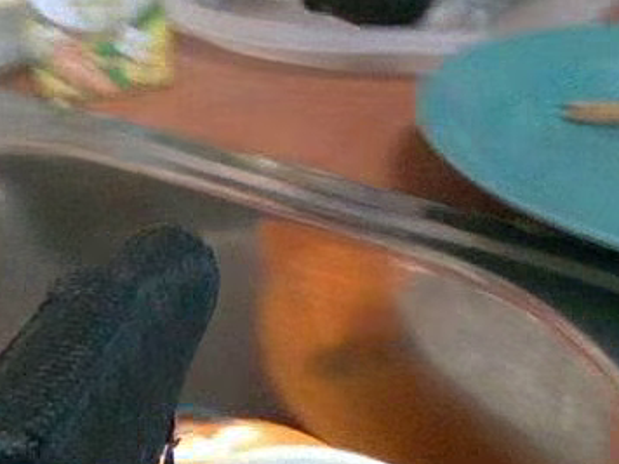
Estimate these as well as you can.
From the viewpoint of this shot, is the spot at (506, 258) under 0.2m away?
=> no
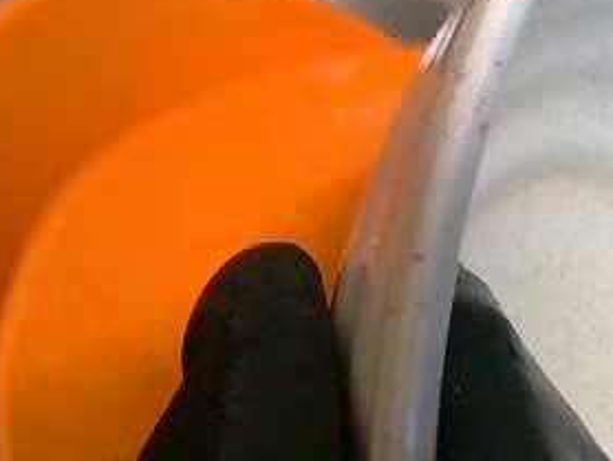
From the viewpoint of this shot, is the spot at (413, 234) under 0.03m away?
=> no
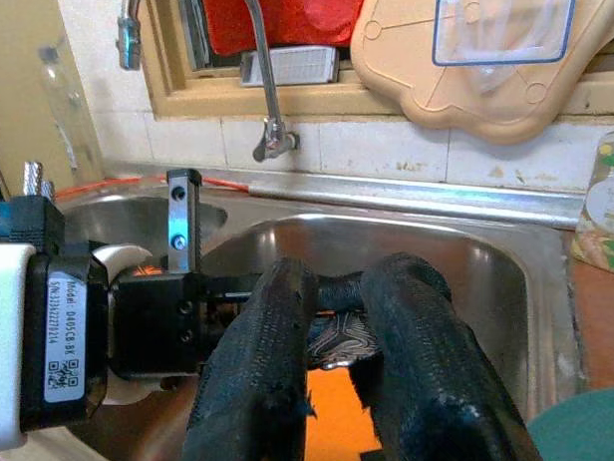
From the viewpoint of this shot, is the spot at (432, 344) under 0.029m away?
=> no
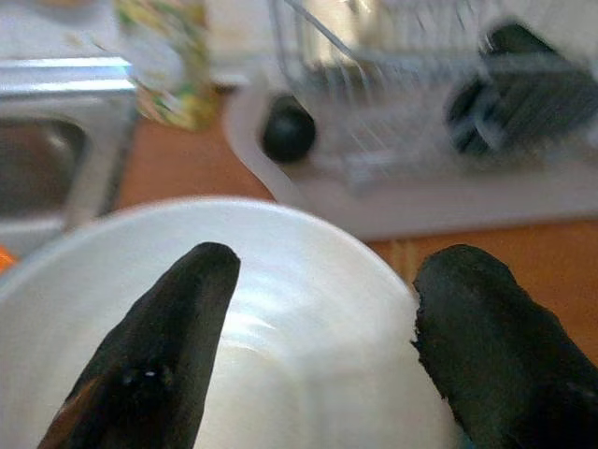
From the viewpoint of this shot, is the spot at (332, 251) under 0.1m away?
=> no
